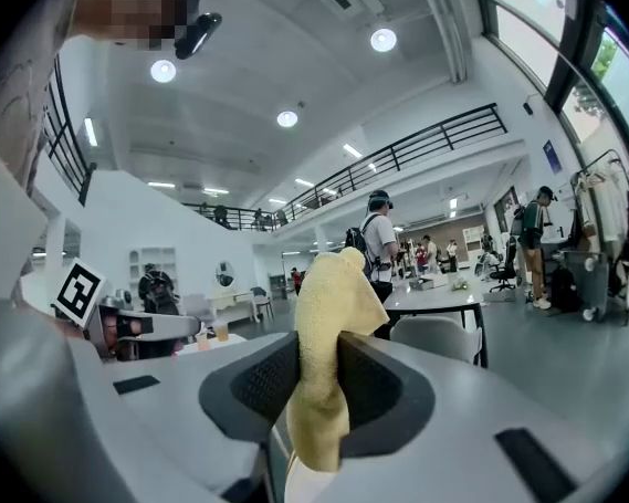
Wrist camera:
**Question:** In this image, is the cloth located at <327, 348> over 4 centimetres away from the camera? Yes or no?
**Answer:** Yes

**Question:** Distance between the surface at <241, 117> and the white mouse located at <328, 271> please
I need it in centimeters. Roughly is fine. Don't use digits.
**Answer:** White mouse not visible

